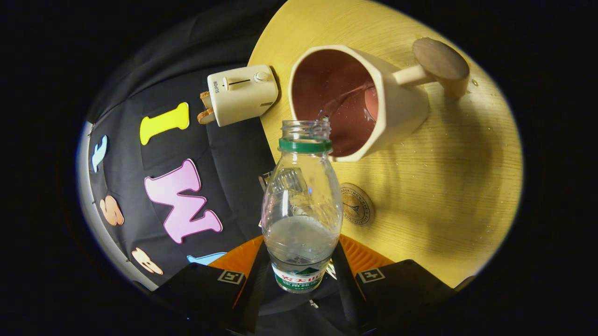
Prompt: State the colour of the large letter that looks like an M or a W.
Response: The letter is light purple.

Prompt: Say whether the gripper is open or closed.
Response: The gripper is closed around a clear plastic bottle.

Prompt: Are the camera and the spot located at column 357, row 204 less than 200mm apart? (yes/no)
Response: No

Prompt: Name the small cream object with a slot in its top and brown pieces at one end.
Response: It is a toy toaster.

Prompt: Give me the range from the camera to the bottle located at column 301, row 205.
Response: 91mm

